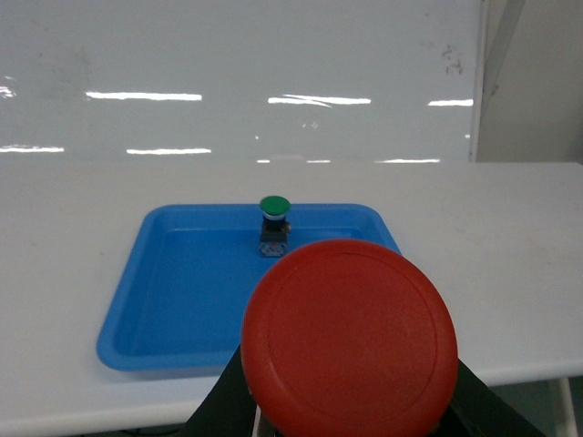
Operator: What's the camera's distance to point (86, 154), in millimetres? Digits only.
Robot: 677
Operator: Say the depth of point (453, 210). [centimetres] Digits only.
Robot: 63.1
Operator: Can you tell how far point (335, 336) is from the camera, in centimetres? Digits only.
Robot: 6.4
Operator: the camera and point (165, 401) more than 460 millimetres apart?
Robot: Nope
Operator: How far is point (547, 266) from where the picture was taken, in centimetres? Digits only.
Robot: 52.8
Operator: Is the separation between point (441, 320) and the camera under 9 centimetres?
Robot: Yep
